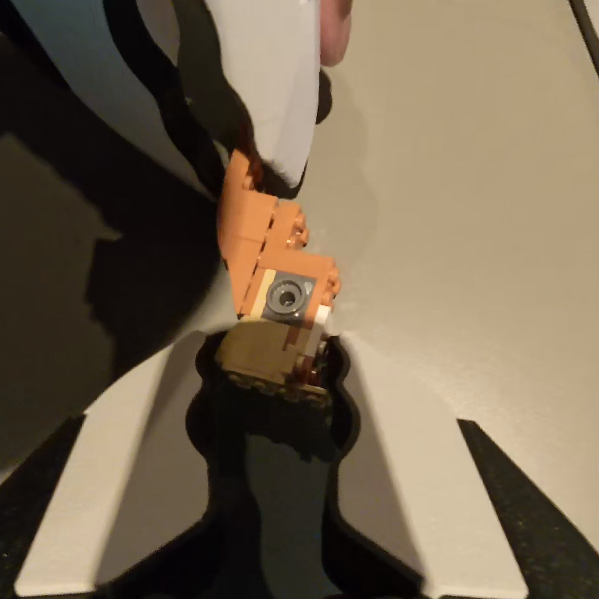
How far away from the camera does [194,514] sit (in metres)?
0.066

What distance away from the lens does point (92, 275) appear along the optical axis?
0.165 m

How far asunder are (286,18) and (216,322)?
0.287 ft

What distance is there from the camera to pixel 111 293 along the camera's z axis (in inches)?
6.40

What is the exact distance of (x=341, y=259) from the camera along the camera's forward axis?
16.0cm

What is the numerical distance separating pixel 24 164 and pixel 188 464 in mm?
161

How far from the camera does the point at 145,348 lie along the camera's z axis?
155mm

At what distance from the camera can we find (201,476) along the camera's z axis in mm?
74

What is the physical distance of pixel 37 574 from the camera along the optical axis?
5.5 cm

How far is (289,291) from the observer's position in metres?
0.136

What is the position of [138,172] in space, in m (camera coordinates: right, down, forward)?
(-0.063, -0.046, 0.176)

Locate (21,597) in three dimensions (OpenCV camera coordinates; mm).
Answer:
(-38, 41, 52)

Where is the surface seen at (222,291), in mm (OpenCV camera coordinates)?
(-29, -1, 160)

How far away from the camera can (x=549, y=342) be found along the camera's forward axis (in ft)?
0.479

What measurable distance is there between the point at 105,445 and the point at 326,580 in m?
0.090
